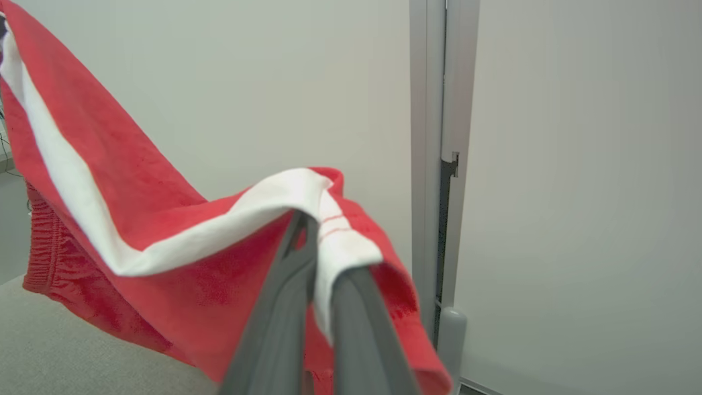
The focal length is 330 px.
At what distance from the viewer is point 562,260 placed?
425 millimetres

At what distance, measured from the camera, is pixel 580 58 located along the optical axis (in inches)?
12.96

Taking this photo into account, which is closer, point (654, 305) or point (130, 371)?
point (130, 371)

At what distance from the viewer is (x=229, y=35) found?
0.471 metres

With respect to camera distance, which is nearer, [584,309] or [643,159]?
[643,159]

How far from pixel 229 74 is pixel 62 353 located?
1.443ft

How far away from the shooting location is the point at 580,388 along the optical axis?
49.9cm

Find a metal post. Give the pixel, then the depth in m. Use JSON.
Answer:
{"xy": [432, 119], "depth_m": 0.410}

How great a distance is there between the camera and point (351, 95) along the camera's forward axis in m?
0.437

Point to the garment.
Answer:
(164,221)

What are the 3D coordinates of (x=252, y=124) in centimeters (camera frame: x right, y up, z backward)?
(-16.4, 12.1, -52.8)

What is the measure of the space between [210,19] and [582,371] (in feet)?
2.458

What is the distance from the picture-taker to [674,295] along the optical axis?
1.280ft

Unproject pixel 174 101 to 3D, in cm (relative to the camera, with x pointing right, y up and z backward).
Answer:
(-32.8, 17.9, -57.7)

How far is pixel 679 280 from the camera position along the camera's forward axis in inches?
14.99

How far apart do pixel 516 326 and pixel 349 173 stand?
33.0cm

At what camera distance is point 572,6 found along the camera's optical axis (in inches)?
12.35

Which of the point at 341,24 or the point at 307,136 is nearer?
the point at 341,24

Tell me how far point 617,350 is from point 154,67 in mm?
841
